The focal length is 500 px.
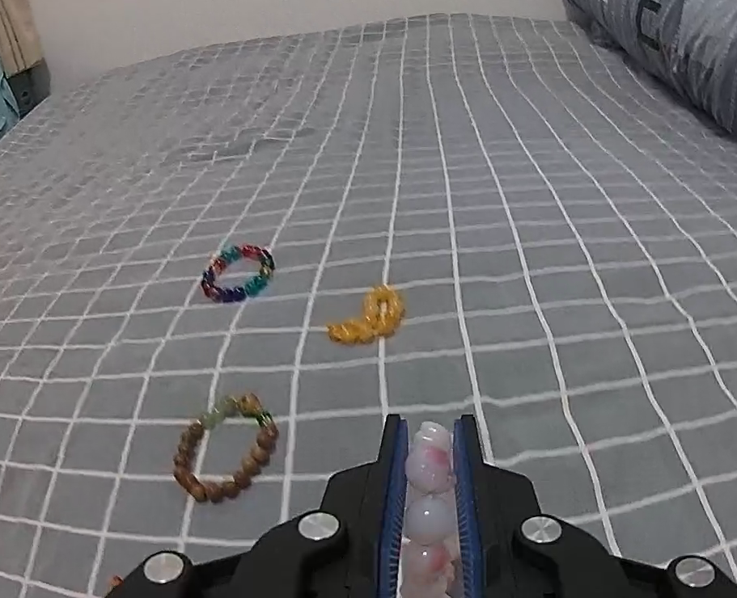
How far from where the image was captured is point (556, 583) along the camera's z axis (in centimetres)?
5.9

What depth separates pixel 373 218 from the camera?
17.08 inches

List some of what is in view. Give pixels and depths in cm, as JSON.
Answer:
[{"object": "white grid", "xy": [583, 235], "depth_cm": 37.3}]

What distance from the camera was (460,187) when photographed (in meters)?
0.47

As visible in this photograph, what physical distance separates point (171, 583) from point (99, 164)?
825 millimetres

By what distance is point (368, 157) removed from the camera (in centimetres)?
57.3

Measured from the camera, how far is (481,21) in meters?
1.01

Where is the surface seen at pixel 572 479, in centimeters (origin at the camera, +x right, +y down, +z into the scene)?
(9.5, 8.6, 21.1)

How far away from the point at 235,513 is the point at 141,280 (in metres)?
0.26

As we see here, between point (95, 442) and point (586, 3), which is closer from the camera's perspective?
point (95, 442)

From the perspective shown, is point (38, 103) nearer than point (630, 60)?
No

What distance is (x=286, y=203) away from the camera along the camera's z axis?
1.597 feet

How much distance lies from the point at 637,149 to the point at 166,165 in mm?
630

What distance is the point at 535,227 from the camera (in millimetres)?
390

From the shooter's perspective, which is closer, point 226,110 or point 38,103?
point 226,110

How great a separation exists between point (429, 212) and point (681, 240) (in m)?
0.22

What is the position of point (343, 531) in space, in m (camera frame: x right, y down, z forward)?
(-0.005, 0.036, 0.072)

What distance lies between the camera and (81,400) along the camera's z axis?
0.940 feet
